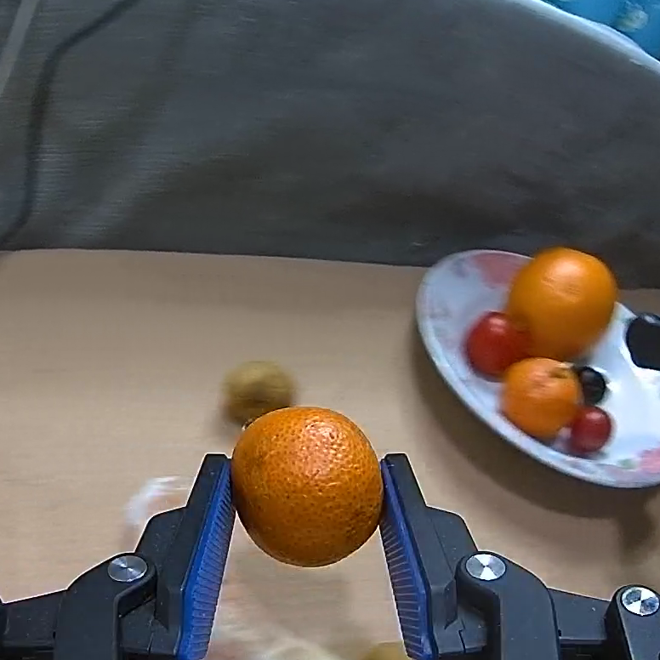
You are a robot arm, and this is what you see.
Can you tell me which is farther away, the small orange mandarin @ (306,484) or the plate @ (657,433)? the plate
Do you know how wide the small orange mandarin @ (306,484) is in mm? roughly 31 millimeters
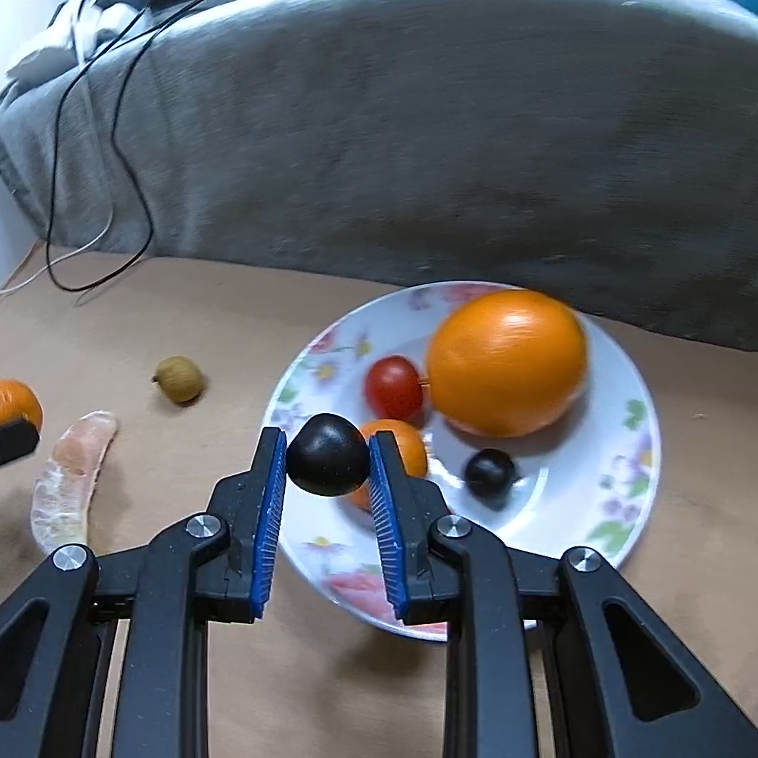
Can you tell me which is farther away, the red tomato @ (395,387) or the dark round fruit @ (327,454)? the red tomato
